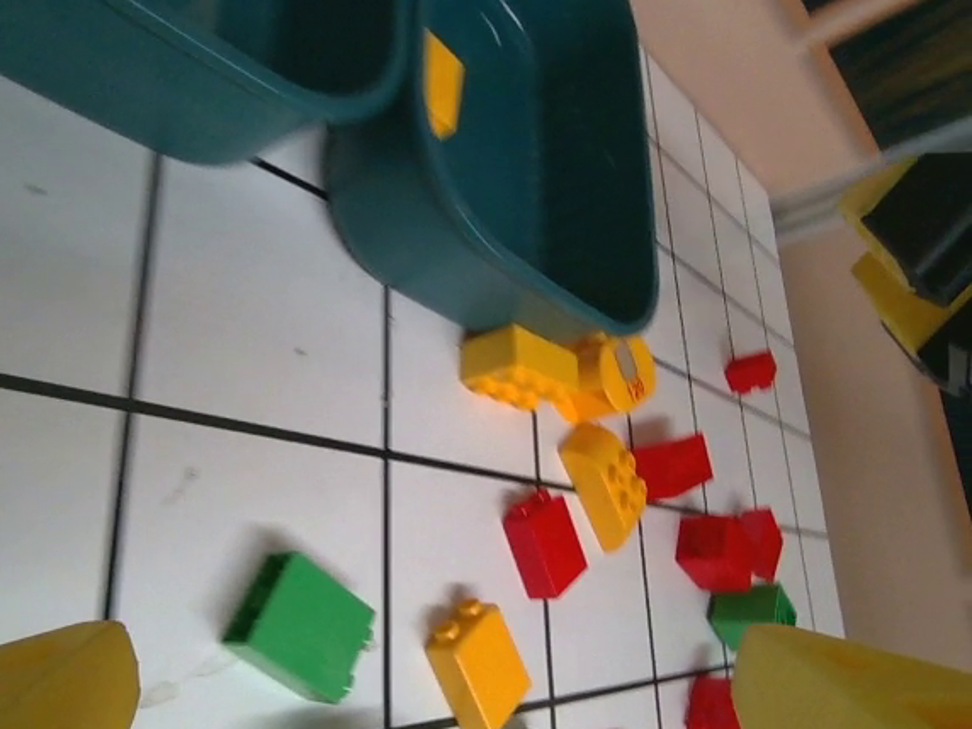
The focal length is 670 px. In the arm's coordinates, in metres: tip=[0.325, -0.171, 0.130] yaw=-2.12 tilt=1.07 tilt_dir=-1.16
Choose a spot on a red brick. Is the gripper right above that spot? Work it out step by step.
Red brick: pixel (542, 544)
Where the gripper would land: (91, 651)
Gap right in the picture ≈ 0.179 m
Gap up in the picture ≈ 0.045 m
Picture right, in the arm's axes = (cos(yaw), sin(yaw)) = (cos(-2.12), sin(-2.12)) = (-0.522, -0.853)
Picture up, in the arm's axes = (-sin(yaw), cos(yaw)) = (0.853, -0.522)
Move = gap right × picture right + gap up × picture up = 0.179 × (-0.522, -0.853) + 0.045 × (0.853, -0.522) = (-0.055, -0.176) m
Goal = tip + move = (0.325, -0.171) + (-0.055, -0.176) = (0.270, -0.347) m
Length of the move = √((-0.055)² + (-0.176)²) = 0.184 m
Lined up (within 0.02 m)? 0.184 ≥ 0.02, so no
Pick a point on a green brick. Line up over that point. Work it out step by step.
Green brick: pixel (303, 626)
Where the gripper would land: (91, 651)
Gap right in the picture ≈ 0.055 m
Gap up in the picture ≈ 0.008 m
Picture right, in the arm's axes = (cos(yaw), sin(yaw)) = (cos(-2.12), sin(-2.12)) = (-0.522, -0.853)
Picture up, in the arm's axes = (-sin(yaw), cos(yaw)) = (0.853, -0.522)
Move = gap right × picture right + gap up × picture up = 0.055 × (-0.522, -0.853) + 0.008 × (0.853, -0.522) = (-0.022, -0.051) m
Goal = tip + move = (0.325, -0.171) + (-0.022, -0.051) = (0.303, -0.222) m
Length of the move = √((-0.022)² + (-0.051)²) = 0.056 m
Already lined up (within 0.02 m)? 0.056 ≥ 0.02, so no
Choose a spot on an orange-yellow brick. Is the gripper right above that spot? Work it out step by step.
Orange-yellow brick: pixel (476, 663)
Where the gripper would land: (91, 651)
Gap right in the picture ≈ 0.134 m
Gap up in the picture ≈ -0.004 m
Picture right, in the arm's axes = (cos(yaw), sin(yaw)) = (cos(-2.12), sin(-2.12)) = (-0.522, -0.853)
Picture up, in the arm's axes = (-sin(yaw), cos(yaw)) = (0.853, -0.522)
Move = gap right × picture right + gap up × picture up = 0.134 × (-0.522, -0.853) + (-0.004) × (0.853, -0.522) = (-0.073, -0.112) m
Goal = tip + move = (0.325, -0.171) + (-0.073, -0.112) = (0.252, -0.283) m
Length of the move = √((-0.073)² + (-0.112)²) = 0.134 m
Lined up (within 0.02 m)? 0.134 ≥ 0.02, so no
